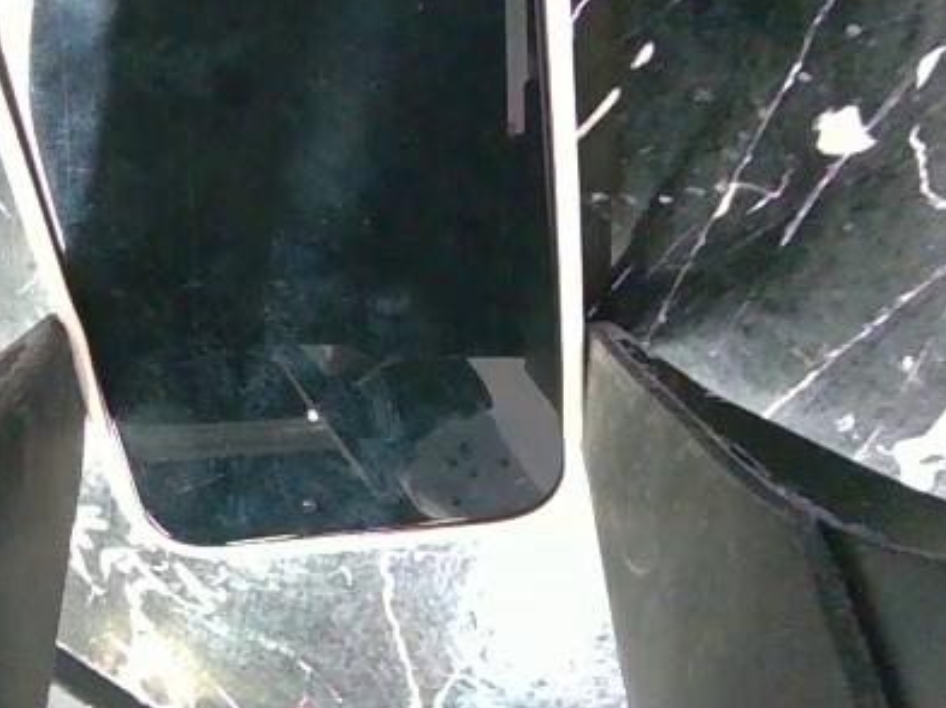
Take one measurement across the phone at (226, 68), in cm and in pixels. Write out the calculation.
Physical span ≈ 7.0 cm
Edge pixels: (17, 96), (566, 23)
Apparent span = √((566 − 17)² + (96 − 23)²) = 554 px
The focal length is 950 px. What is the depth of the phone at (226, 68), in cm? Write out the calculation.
Distance = focal length × physical span / apparent span = 950 × 7.0 / 554 = 12.0 cm
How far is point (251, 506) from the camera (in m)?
0.149
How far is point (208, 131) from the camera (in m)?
0.124
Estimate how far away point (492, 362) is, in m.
0.138
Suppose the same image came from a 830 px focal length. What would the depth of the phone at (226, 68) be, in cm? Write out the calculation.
Distance = focal length × physical span / apparent span = 830 × 7.0 / 554 = 10.5 cm
